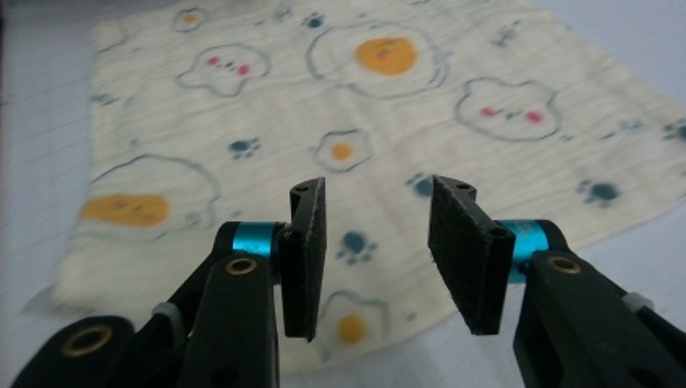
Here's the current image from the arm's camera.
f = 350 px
[request] Is pixel (680,217) nearer to the point the photo was taken from than pixel (567,57)? Reply YES or NO.
[reply] YES.
[request] Quick one: depth of pixel (274,233)? Tell me briefly.
[reply] Somewhere near 8.0 cm.
[request] how far pixel (274,233) from pixel (185,128)
Tell me briefly.
[reply] Just about 15.1 cm.
